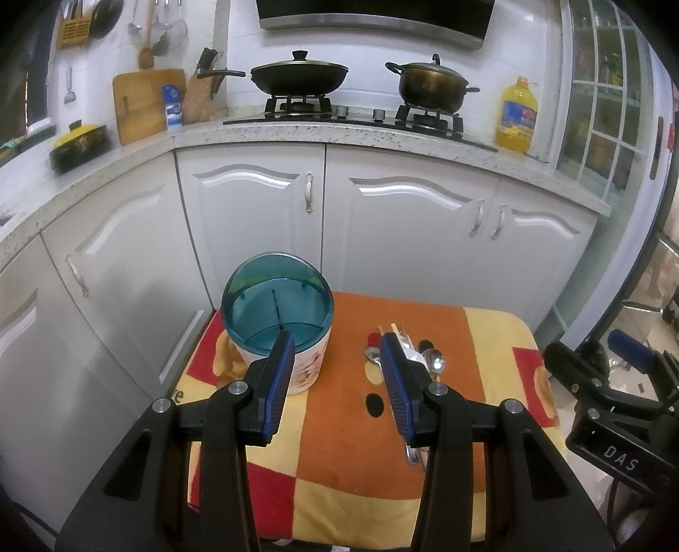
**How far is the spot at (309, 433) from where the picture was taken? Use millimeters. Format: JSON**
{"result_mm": 273}

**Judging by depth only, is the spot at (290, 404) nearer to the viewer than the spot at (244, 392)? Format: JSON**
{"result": false}

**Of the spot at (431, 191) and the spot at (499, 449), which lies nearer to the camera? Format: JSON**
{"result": "spot at (499, 449)"}

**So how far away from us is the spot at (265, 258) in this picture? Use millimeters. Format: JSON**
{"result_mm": 297}

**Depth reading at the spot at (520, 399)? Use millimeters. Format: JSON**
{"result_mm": 298}

